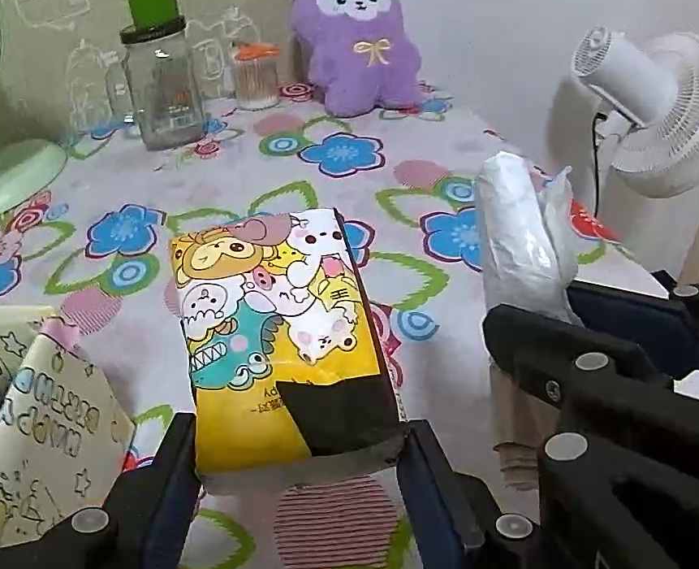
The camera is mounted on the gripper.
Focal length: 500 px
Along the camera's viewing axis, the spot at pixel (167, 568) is 7.5 centimetres out.
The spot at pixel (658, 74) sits 60.0 centimetres from the camera.
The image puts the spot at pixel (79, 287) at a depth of 34.4 centimetres.
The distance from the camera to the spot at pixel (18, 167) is 47.9 centimetres.
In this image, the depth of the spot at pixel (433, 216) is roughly 39.4 centimetres.
